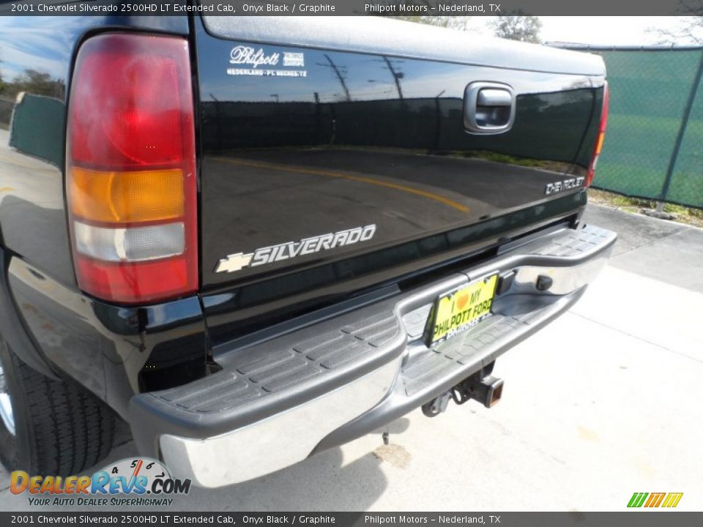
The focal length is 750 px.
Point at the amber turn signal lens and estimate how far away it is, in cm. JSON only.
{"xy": [126, 195], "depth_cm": 134.1}
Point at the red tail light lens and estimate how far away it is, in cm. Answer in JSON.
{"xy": [132, 168], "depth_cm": 133.2}
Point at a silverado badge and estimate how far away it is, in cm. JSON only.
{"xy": [295, 249], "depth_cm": 158.7}
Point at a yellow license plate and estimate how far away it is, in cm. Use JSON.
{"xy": [460, 309], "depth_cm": 192.0}
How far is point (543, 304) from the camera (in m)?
2.184
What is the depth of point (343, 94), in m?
1.551
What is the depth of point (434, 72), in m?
1.698
